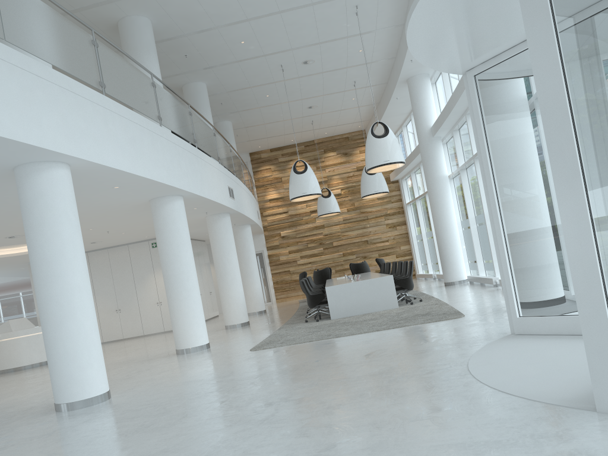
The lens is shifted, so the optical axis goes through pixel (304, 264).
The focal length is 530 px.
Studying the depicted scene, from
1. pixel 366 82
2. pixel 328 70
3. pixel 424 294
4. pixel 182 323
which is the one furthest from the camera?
pixel 366 82

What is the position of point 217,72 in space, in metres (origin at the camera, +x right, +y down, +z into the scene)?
(-2.26, -5.03, 13.78)

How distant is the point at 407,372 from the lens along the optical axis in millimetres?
5228

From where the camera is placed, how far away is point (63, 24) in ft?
22.9

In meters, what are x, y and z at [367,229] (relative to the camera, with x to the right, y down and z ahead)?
(2.75, -1.51, 22.71)

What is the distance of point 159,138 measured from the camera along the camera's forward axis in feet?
30.4

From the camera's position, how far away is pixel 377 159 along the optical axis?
37.1 ft

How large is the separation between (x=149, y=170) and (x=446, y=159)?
10.2 meters

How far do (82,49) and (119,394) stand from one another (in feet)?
15.7

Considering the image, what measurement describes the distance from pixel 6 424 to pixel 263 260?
17.1 m

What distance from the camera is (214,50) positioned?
1246 centimetres

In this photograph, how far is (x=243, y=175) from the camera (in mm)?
17207

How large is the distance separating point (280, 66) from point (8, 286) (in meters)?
20.2

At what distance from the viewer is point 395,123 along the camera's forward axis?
20.4m

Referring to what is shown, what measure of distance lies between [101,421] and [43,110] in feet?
11.9

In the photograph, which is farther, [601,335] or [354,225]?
[354,225]

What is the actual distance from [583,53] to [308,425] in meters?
3.09

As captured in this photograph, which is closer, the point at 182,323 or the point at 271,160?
the point at 182,323

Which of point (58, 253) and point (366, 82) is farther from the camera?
point (366, 82)

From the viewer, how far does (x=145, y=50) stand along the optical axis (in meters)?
10.3

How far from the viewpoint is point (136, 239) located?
16633 millimetres

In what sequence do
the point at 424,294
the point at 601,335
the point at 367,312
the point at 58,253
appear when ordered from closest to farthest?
the point at 601,335 < the point at 58,253 < the point at 367,312 < the point at 424,294

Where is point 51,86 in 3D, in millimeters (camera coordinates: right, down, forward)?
(-3065, -2166, 6403)
